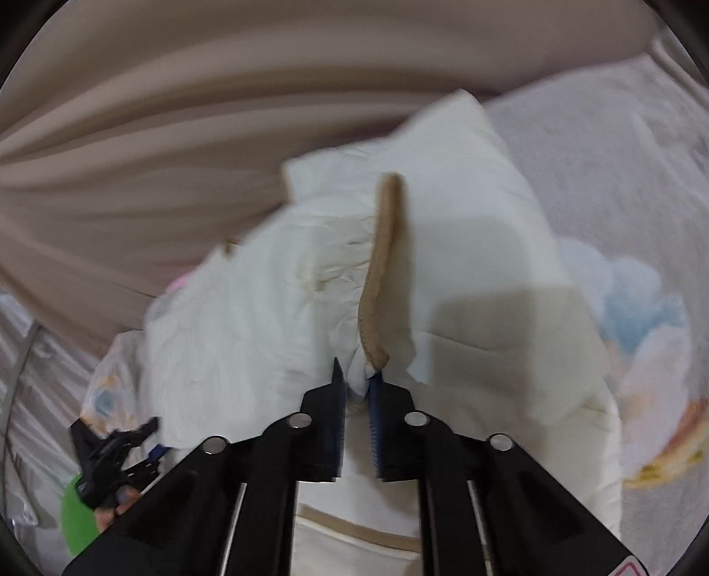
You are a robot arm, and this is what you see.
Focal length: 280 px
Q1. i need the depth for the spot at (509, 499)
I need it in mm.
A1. 42 millimeters.

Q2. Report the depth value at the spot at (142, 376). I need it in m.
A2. 0.505 meters.

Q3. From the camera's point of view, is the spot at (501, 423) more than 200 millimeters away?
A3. No.

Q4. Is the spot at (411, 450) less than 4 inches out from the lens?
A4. Yes.

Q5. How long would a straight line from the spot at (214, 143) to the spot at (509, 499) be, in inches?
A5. 12.2 inches.

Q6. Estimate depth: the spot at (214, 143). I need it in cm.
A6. 21.7 centimeters.

